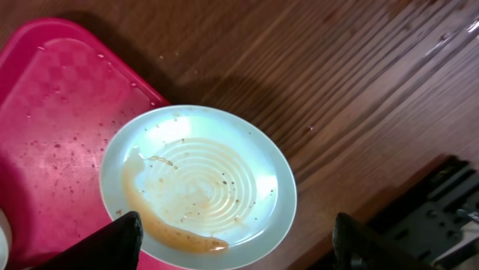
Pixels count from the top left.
fingertips to the brown liquid at 177,238, full move in tool frame pls
In centimetres, please. -> Left by 6.8 cm; down by 14.8 cm; forward by 12.6 cm
If the hand keeps moving straight where it points, how far until the fingertips are level with the smeared pale round plate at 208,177, in centimetres? -> About 13.5 cm
Is the smeared pale round plate positioned to the left or right of the gripper in this frame? -> Left
